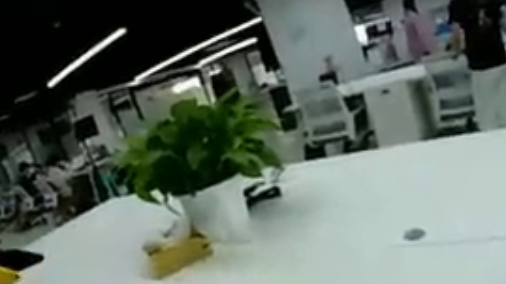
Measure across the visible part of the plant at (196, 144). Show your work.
True size: about 36.0 cm
Opposite edges: (121, 165), (273, 123)
Size in pixels = sqrt((273 - 121)^2 + (165 - 123)^2) = 158 px
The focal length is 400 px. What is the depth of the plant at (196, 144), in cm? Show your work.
Distance = focal length * true size / size in pixels = 400 * 36.0 / 158 = 91.1 cm
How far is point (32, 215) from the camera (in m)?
5.404
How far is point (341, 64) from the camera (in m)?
5.364
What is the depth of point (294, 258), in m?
0.693
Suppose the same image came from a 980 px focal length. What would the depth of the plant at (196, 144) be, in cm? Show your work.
Distance = focal length * true size / size in pixels = 980 * 36.0 / 158 = 223.3 cm
